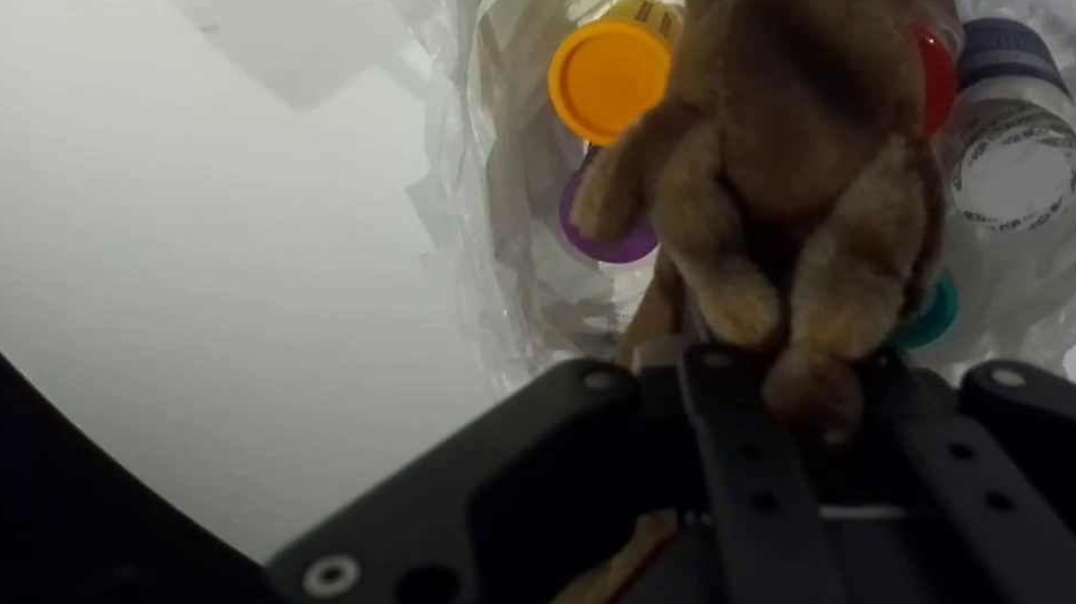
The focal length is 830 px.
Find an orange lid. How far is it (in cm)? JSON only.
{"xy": [614, 60], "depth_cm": 31.1}
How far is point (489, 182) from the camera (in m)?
0.331
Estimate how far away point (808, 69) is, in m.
0.133
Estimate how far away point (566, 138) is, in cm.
38.8
